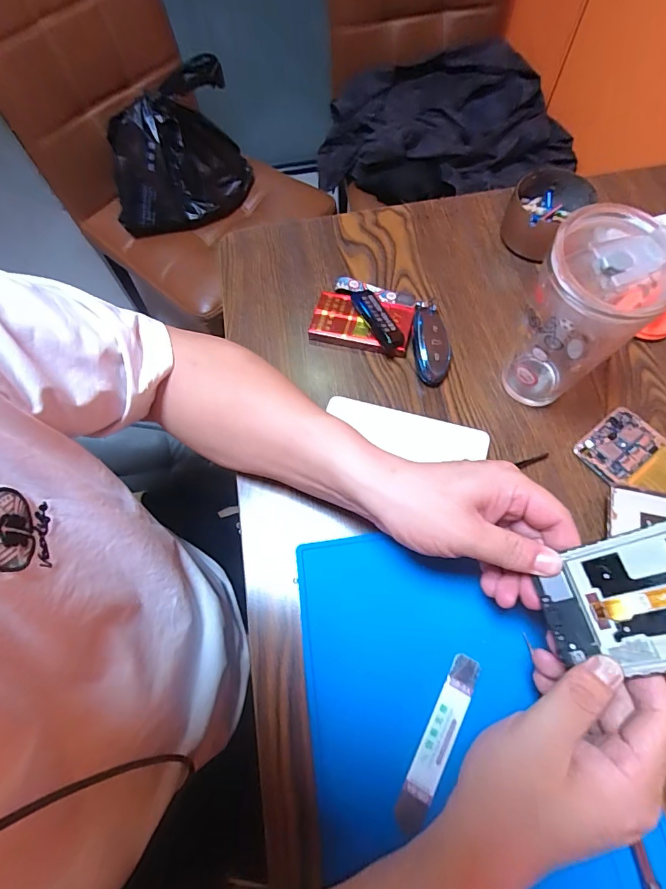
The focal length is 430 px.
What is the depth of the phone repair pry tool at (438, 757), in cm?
30.2
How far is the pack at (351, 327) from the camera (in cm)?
44.3
